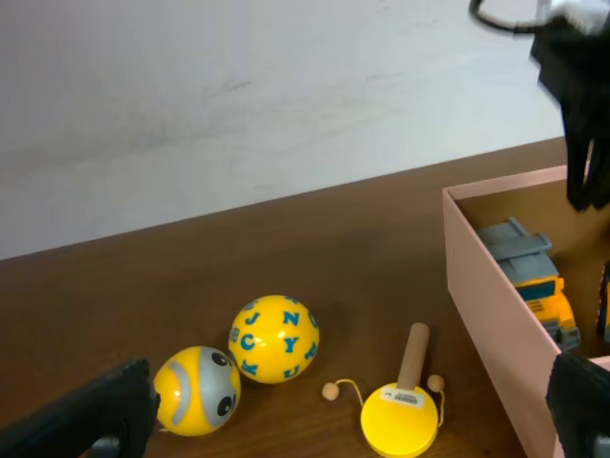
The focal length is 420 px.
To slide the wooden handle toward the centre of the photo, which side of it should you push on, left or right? Right
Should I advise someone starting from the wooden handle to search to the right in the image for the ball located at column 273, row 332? No
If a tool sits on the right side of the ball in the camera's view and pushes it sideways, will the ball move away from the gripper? Yes
